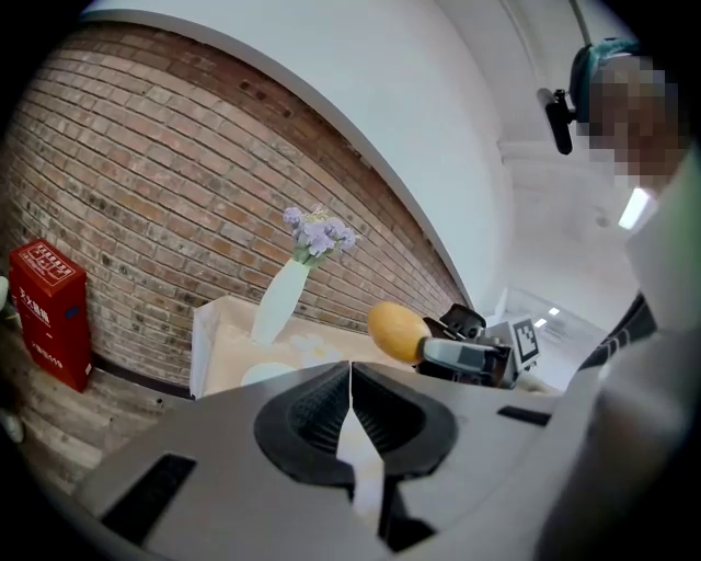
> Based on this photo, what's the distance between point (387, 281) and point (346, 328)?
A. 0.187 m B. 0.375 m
B
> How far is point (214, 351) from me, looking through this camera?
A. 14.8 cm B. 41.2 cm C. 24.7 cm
C
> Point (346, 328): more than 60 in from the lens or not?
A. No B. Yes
A
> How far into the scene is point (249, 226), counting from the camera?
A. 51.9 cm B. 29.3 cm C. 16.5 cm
A
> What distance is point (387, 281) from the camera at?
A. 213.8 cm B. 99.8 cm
B
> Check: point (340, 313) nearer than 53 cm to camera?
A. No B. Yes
A
